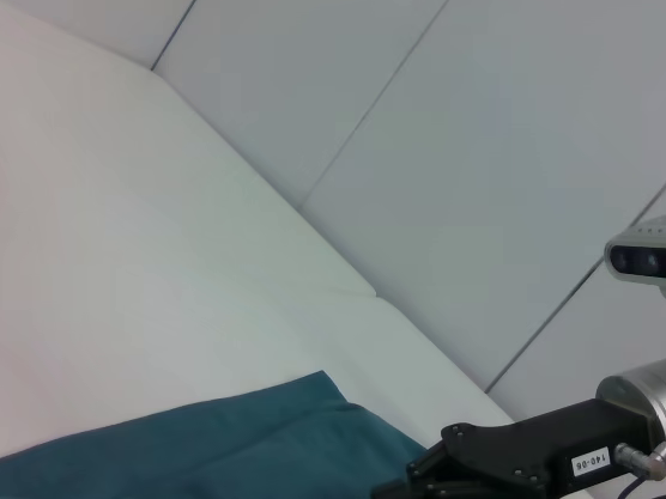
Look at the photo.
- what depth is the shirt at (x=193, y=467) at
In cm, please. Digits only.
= 41
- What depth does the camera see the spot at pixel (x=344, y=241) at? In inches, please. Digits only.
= 42
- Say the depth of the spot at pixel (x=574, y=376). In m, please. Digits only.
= 0.89
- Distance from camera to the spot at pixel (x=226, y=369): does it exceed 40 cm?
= yes
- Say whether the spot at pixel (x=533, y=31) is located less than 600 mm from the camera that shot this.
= no
